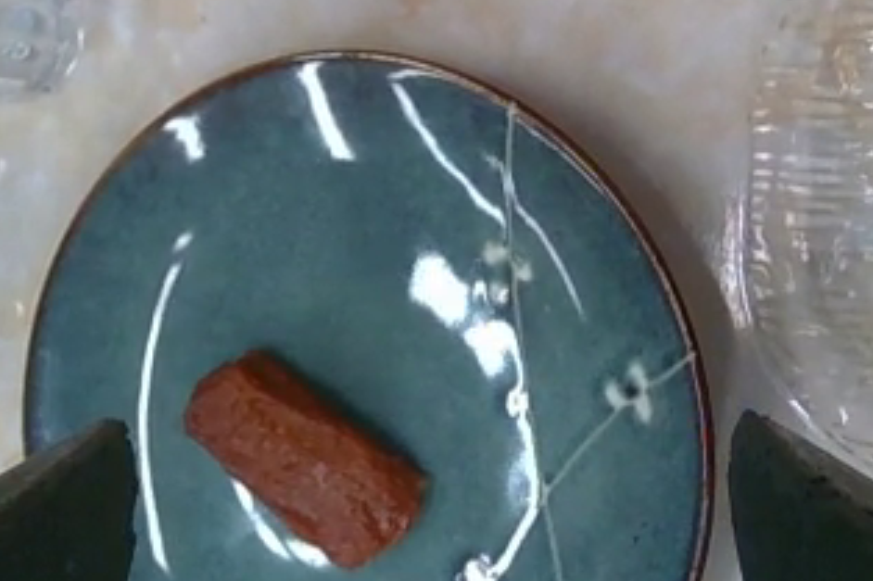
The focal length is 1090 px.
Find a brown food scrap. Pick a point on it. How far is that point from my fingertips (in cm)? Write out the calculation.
Where the fingertips would meet: at (436, 440), depth ≈ 14.9 cm
Brown food scrap: at (343, 493), depth ≈ 29.6 cm
Ahead = object depth - fingertip depth = 29.6 - 14.9 = 14.7 cm
Right of the fingertips ≈ -2.9 cm
Down from the fingertips ≈ 3.4 cm
Distance = √(ahead² + right² + down²) = √(14.7² + (-2.9)² + 3.4²) = 15.4 cm
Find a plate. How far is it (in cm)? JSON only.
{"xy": [318, 207], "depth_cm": 31.2}
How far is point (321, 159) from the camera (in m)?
0.31
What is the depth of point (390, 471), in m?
0.29
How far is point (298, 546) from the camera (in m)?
0.32
